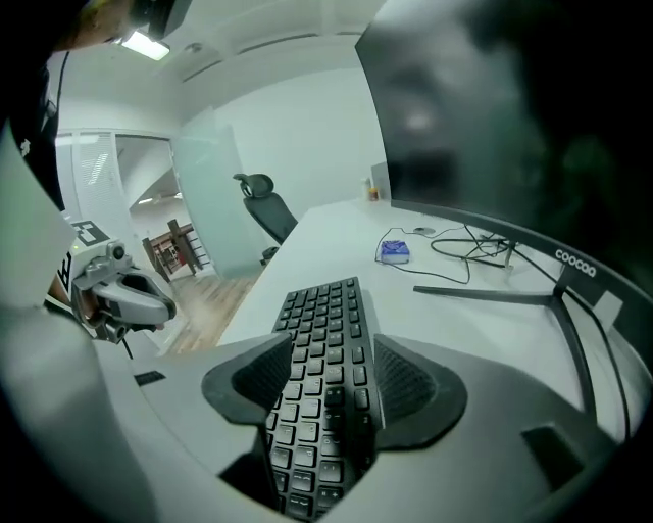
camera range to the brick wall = Not in view
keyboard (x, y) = 327,328
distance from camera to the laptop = No laptop visible
